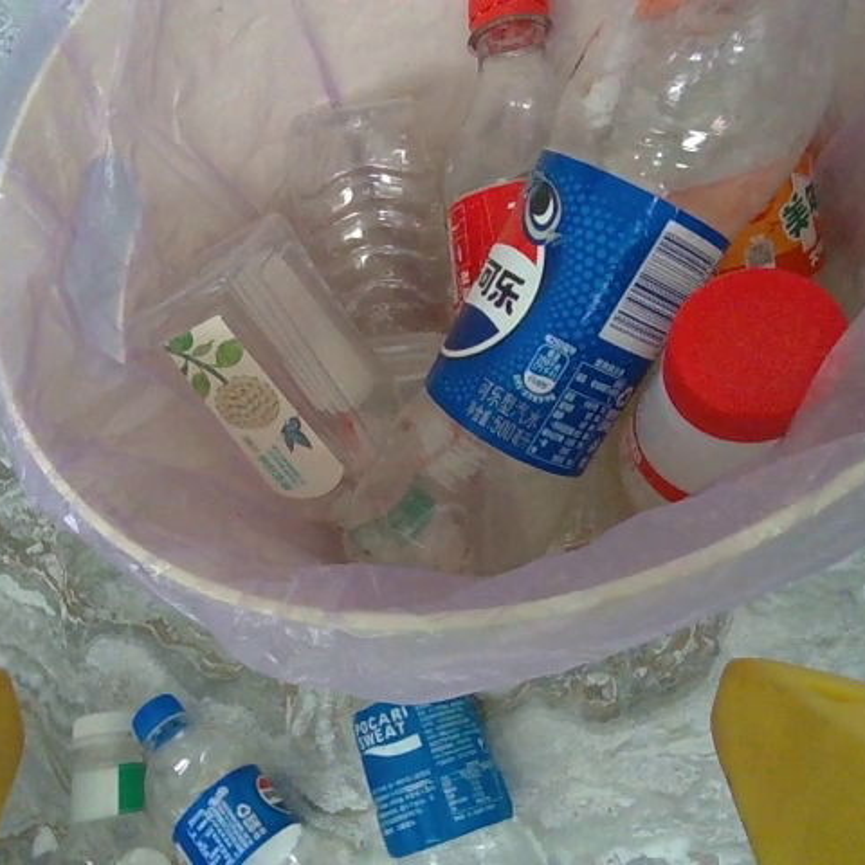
Operator: If you compare how far the red-capped bottle at (x=505, y=134) and the white cap at (x=109, y=721) are from the gripper's fingertips, which one is closer?
Robot: red-capped bottle
Operator: The blue cap at (x=161, y=719) needs to end up where the white cap at (x=109, y=721) is; how far left/right, up/down and forward/back should it go by the camera's axes? Give it in cm. No need to be exact. Use signs: + is right and down and forward.
Robot: (-4, 1, 1)
